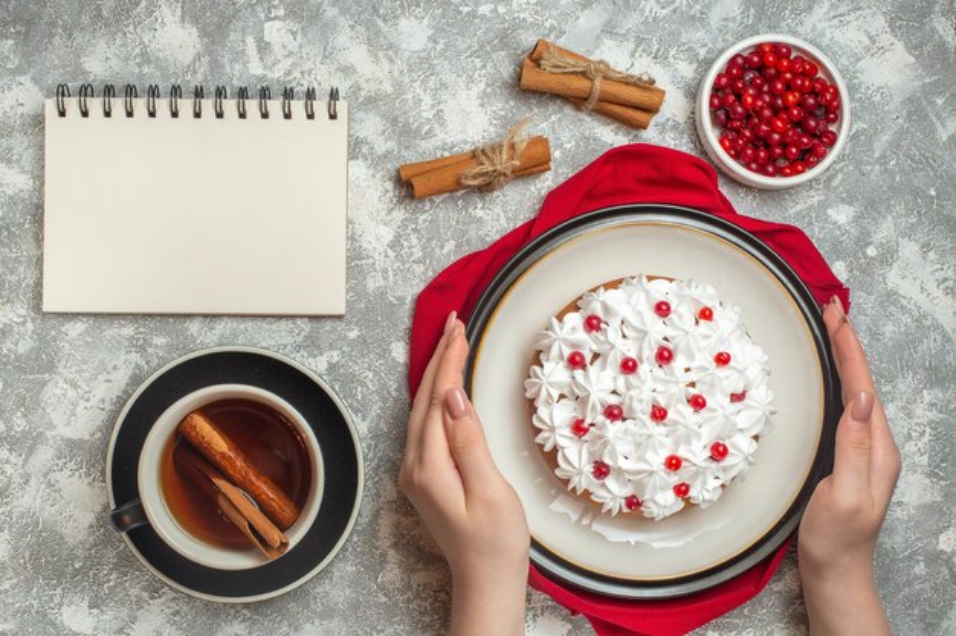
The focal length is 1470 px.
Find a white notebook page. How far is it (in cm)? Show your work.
Position in the image: (196, 211)
Edge pixels: (46, 211), (345, 211)
Apparent span = 345 - 46 = 299 px
Real span ~ 20.4 cm
Distance = focal length * real span / apparent span = 1470 * 20.4 / 299 = 100.3 cm
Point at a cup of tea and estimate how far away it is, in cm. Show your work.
Position in the image: (228, 478)
Edge pixels: (113, 522), (316, 441)
Apparent span = sqrt((316 - 113)**2 + (522 - 441)**2) = 219 px
Real span ~ 13.9 cm
Distance = focal length * real span / apparent span = 1470 * 13.9 / 219 = 93.3 cm
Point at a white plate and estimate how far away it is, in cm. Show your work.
Position in the image: (691, 525)
Edge pixels: (605, 226), (697, 574)
Apparent span = sqrt((697 - 605)**2 + (574 - 226)**2) = 360 px
Real span ~ 24.2 cm
Distance = focal length * real span / apparent span = 1470 * 24.2 / 360 = 98.8 cm
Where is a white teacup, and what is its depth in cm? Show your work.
Position in the image: (159, 507)
Edge pixels: (118, 530), (310, 429)
Apparent span = sqrt((310 - 118)**2 + (530 - 429)**2) = 217 px
Real span ~ 13.6 cm
Distance = focal length * real span / apparent span = 1470 * 13.6 / 217 = 92.1 cm
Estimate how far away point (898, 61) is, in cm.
103.8
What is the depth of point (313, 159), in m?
1.003
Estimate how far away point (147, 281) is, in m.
0.998
